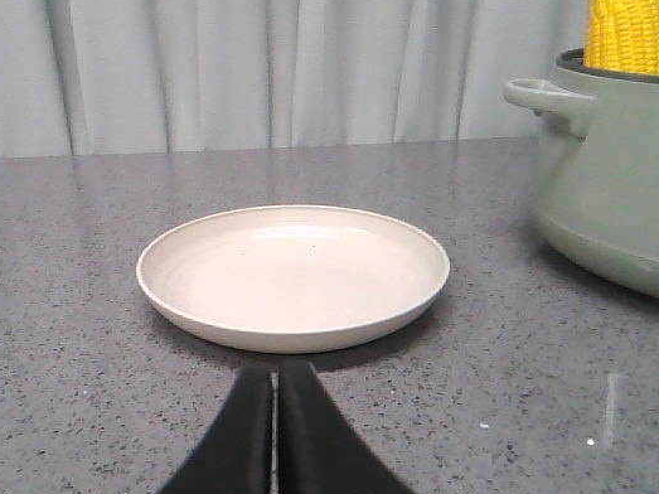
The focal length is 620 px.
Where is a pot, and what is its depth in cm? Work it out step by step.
Pixel: (611, 190)
Edges: (596, 68), (596, 272)
Size in pixels = 272 - 68 = 204 px
Real size ≈ 12.3 cm
Depth = focal length · real size / size in pixels = 620 · 12.3 / 204 = 37.4 cm
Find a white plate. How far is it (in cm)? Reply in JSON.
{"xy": [290, 279], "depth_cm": 41.5}
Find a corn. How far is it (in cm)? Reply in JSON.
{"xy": [631, 35], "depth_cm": 39.5}
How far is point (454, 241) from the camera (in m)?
0.487
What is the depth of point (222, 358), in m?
0.341
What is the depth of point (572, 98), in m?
0.366
